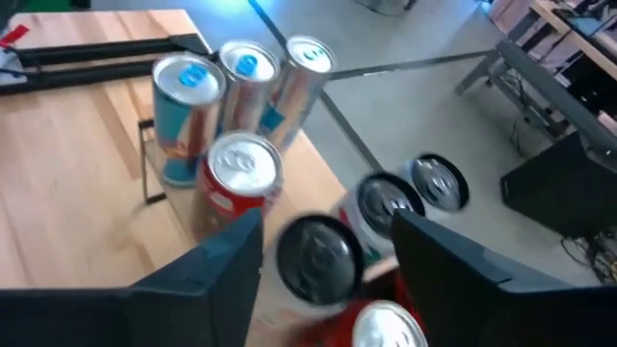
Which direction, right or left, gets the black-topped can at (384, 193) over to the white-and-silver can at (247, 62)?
left
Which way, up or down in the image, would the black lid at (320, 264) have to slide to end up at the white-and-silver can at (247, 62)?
up
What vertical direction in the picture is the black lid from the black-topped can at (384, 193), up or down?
down
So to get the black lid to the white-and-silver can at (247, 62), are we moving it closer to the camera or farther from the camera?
farther
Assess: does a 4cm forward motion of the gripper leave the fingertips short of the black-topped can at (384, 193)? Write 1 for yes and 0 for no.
1
